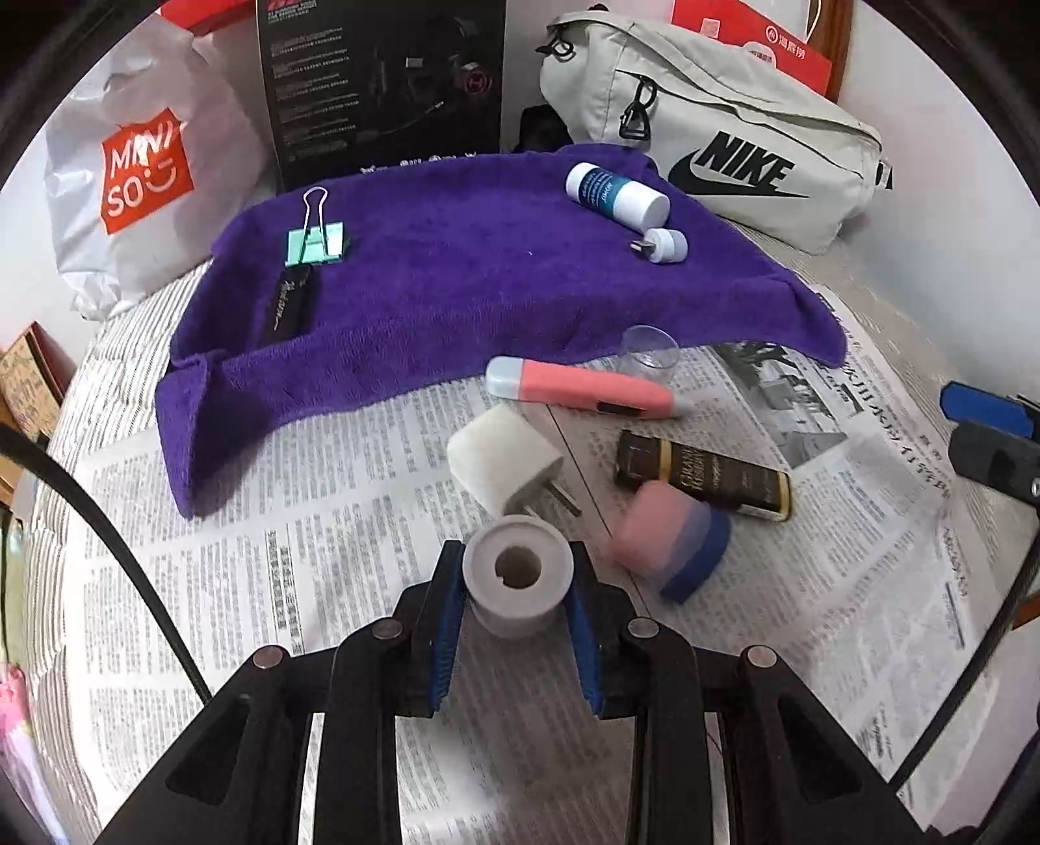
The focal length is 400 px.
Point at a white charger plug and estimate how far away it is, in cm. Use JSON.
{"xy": [500, 455], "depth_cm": 12.3}
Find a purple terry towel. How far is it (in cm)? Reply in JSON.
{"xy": [471, 262], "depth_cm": 21.4}
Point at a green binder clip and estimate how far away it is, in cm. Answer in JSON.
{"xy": [312, 244], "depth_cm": 21.0}
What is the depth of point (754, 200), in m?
0.267
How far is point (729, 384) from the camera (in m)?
0.178
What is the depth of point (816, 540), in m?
0.131
